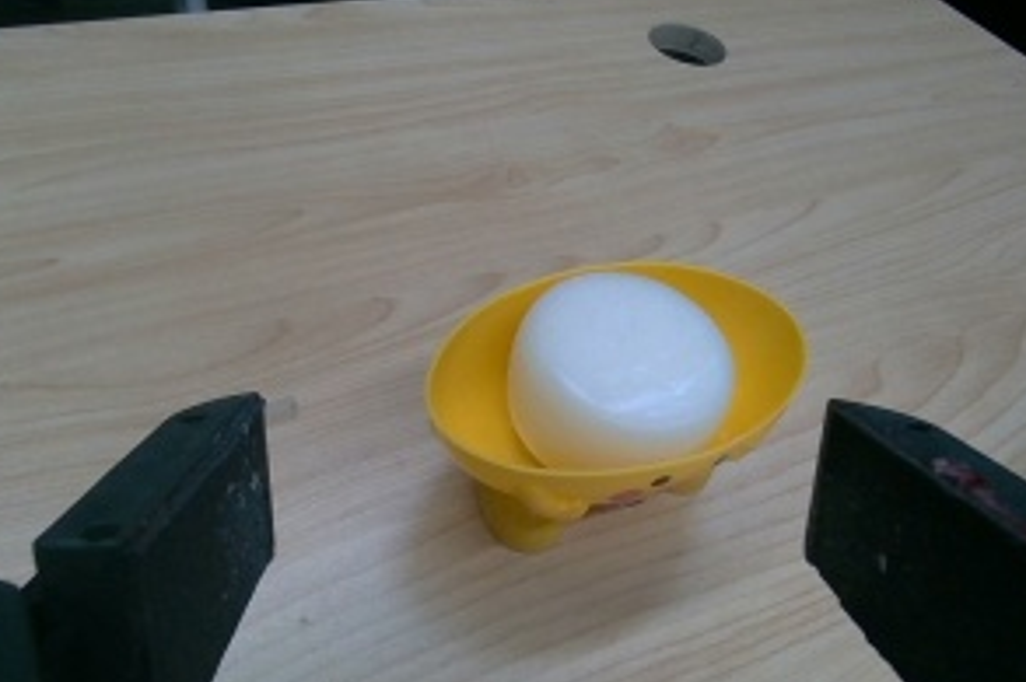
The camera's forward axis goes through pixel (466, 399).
Locate the white ball in 3D relative to the camera. Output x, y, z in mm, where the axes are x right, y up, z backward.
[44, 12, -214]
